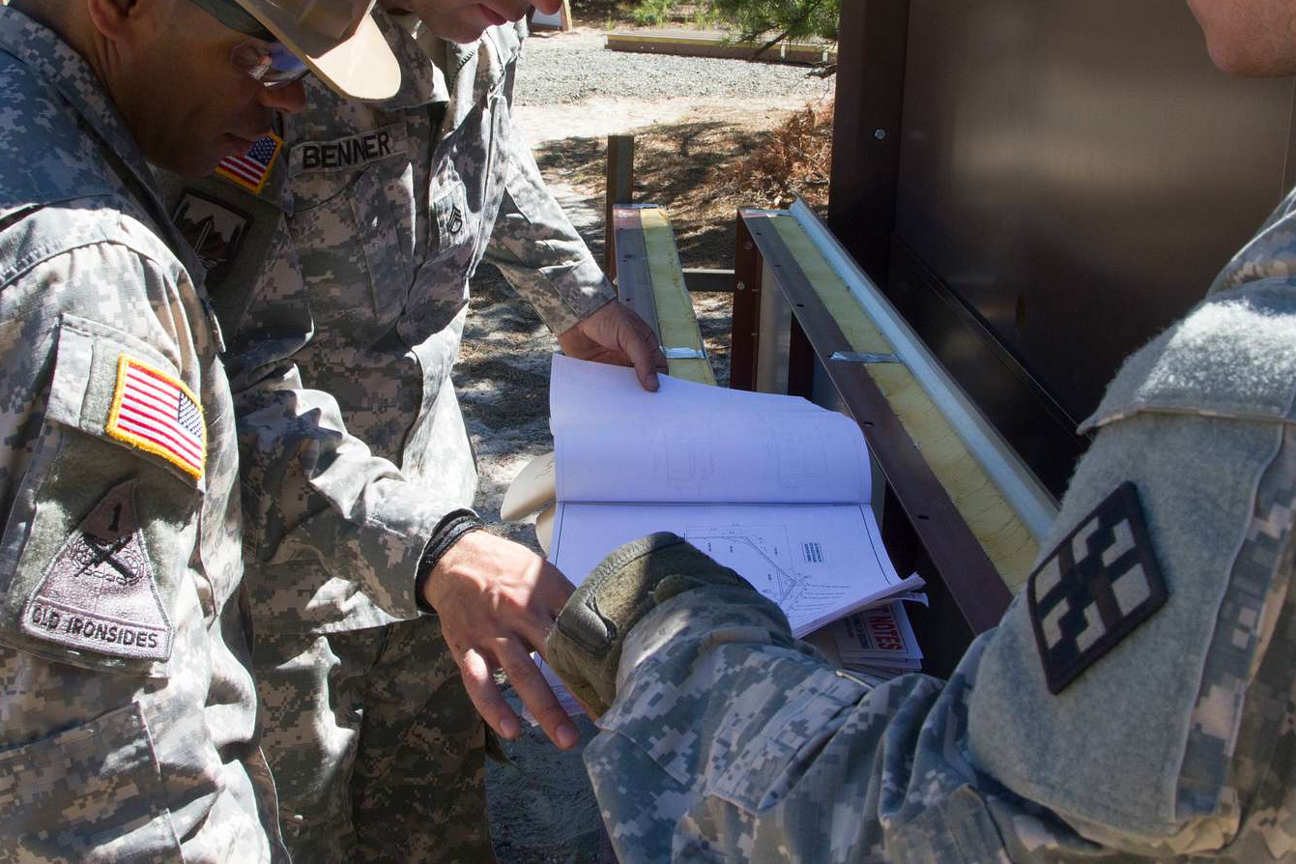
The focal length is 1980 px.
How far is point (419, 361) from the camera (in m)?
1.673
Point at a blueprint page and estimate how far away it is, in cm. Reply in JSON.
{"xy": [753, 546], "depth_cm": 146.7}
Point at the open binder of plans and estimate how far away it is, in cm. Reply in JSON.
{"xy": [719, 489], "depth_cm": 154.9}
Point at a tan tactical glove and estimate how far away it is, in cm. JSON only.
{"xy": [623, 609], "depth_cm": 121.4}
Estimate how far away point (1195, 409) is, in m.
0.921
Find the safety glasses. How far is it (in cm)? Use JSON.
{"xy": [214, 3], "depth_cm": 118.2}
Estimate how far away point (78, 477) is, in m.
1.097
